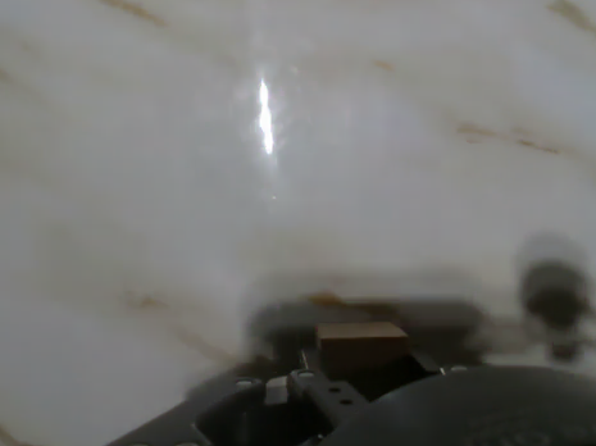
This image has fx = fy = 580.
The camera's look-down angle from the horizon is 87°.
